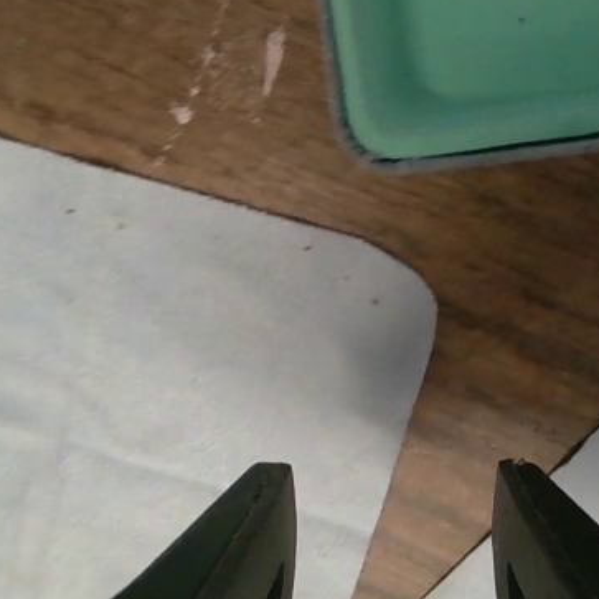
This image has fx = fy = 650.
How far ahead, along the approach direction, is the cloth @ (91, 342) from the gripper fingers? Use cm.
3 cm or so.
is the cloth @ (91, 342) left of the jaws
Yes.
